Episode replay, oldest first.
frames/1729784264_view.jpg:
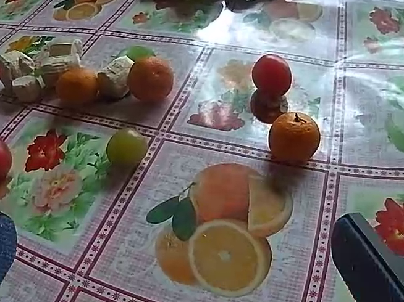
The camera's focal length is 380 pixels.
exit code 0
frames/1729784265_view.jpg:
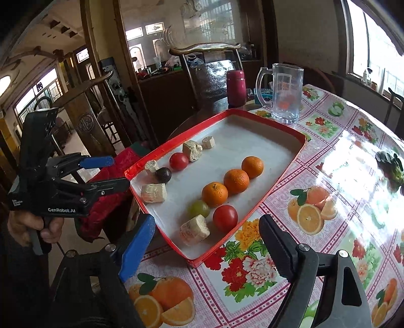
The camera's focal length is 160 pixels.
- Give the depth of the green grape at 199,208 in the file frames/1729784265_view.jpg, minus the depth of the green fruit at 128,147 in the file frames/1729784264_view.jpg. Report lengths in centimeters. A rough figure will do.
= -6
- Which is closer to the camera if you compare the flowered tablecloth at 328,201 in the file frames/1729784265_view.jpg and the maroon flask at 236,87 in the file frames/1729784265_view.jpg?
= flowered tablecloth
